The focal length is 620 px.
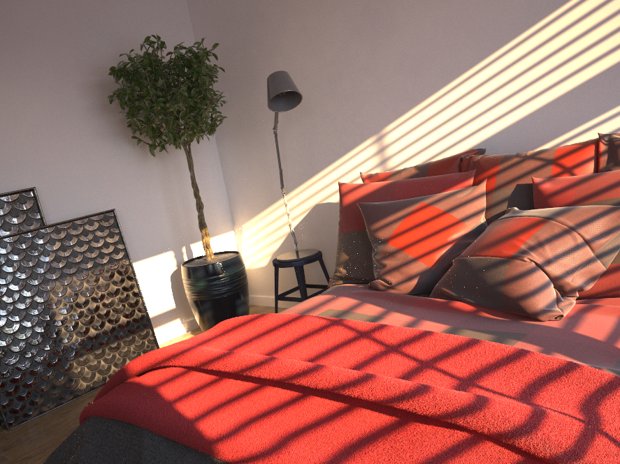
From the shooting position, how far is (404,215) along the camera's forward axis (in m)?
2.88

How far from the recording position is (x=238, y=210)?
4.79 meters

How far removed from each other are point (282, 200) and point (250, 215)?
374 millimetres

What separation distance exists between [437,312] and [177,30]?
313 cm

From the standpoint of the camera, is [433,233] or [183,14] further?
[183,14]

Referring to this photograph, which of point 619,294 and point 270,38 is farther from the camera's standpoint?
point 270,38

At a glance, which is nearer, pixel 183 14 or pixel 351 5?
pixel 351 5

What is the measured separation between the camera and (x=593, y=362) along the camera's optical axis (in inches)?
69.5

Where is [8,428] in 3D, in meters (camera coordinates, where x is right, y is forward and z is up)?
(-1.63, 3.27, -1.06)

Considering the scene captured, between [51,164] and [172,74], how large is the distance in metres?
0.99

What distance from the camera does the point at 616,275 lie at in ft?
7.30

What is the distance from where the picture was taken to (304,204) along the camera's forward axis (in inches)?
170

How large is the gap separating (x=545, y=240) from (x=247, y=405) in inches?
47.9

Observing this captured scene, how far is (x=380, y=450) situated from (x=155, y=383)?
38.0 inches

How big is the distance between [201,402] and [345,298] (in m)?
0.94

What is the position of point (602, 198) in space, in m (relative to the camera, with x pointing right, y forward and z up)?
(1.13, 2.41, 0.13)

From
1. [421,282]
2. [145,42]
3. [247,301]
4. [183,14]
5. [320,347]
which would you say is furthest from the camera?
[183,14]

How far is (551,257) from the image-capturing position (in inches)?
86.5

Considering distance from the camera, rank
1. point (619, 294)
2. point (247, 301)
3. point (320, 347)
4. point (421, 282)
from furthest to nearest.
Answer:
point (247, 301)
point (421, 282)
point (619, 294)
point (320, 347)

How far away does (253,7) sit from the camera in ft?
13.7

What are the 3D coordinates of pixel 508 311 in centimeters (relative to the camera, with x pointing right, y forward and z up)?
(71, 221, -29)

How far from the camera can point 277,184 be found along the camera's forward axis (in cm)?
443

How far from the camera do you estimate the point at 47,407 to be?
3444mm
